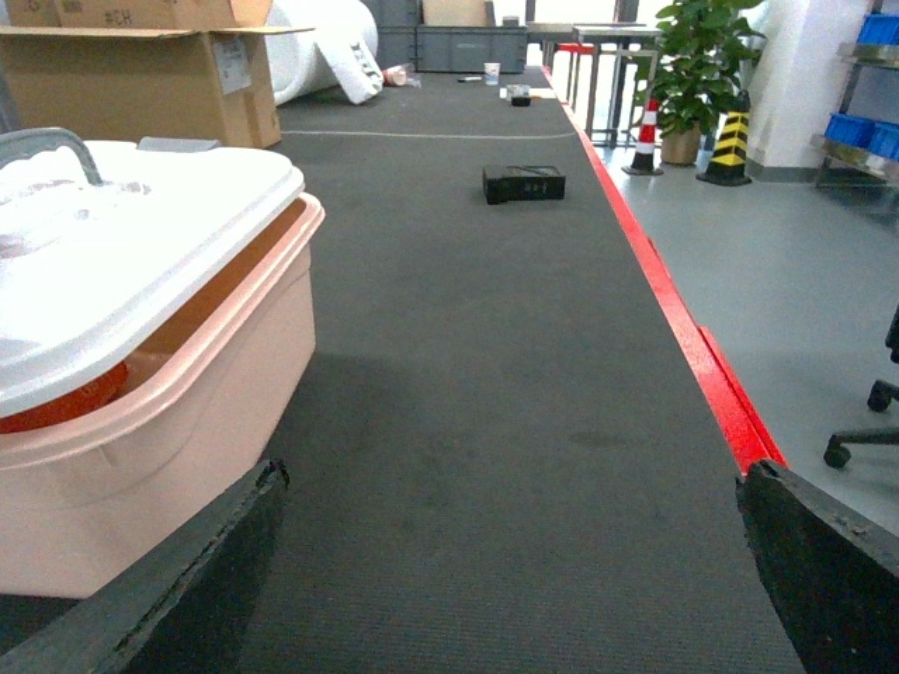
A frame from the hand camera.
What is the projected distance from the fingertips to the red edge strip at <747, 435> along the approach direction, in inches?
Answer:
10.9 inches
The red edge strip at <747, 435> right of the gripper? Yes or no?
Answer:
Yes
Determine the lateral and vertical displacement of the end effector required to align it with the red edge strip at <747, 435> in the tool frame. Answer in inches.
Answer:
Right by 8.5 inches, then down by 8.3 inches
